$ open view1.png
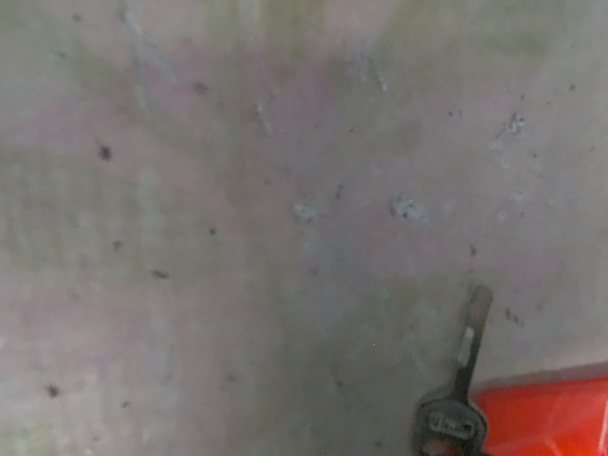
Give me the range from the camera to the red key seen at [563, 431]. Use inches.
4.1

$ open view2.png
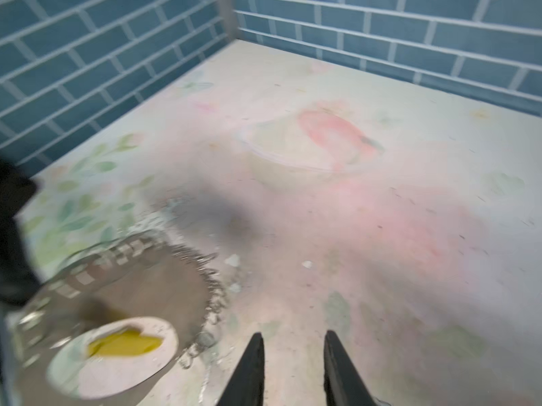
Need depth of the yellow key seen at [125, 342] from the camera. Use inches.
10.9

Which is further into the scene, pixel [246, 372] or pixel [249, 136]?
pixel [249, 136]

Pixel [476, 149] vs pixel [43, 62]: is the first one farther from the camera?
No

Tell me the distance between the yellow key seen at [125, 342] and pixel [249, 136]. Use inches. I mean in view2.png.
13.7

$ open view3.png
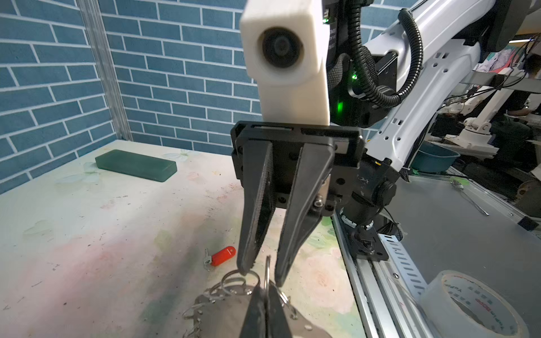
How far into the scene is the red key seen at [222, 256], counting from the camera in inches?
12.7

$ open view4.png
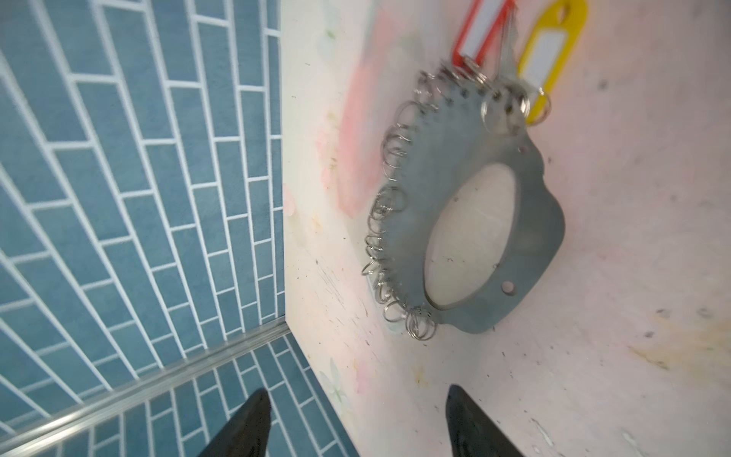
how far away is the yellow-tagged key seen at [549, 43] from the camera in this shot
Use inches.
4.6

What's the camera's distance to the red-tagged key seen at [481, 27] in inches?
5.4

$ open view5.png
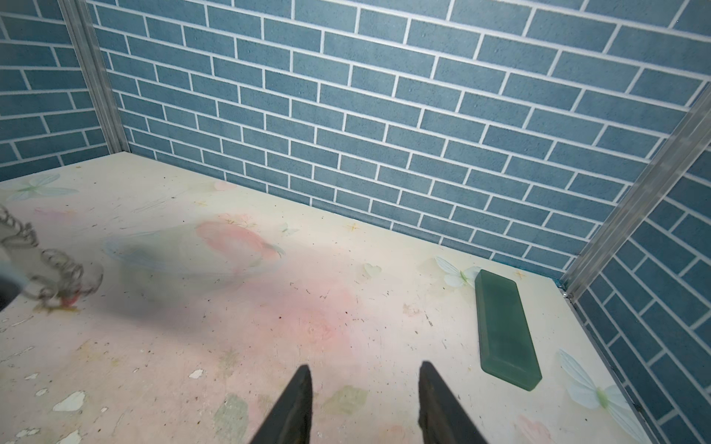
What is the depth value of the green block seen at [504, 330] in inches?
14.9

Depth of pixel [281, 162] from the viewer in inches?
24.5

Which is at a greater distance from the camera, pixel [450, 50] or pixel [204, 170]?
pixel [204, 170]

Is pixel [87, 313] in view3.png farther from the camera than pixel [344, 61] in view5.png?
No

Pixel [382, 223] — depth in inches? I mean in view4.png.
9.6

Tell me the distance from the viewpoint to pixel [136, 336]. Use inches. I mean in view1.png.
3.8

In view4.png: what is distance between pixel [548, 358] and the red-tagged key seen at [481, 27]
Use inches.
7.0

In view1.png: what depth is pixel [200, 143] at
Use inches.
3.5

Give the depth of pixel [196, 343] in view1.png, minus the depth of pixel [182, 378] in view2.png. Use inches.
-5.9

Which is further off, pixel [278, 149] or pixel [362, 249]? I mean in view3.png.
pixel [362, 249]

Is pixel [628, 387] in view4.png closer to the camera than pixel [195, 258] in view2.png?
Yes

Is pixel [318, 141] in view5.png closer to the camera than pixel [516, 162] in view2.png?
No

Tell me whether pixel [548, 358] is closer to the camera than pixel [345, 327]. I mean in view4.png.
Yes

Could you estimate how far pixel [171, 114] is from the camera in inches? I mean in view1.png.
3.4

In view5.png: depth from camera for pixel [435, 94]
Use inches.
18.5

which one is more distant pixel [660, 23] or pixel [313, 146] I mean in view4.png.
pixel [313, 146]

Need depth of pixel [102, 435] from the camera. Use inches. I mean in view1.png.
3.9

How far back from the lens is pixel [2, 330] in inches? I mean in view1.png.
3.7

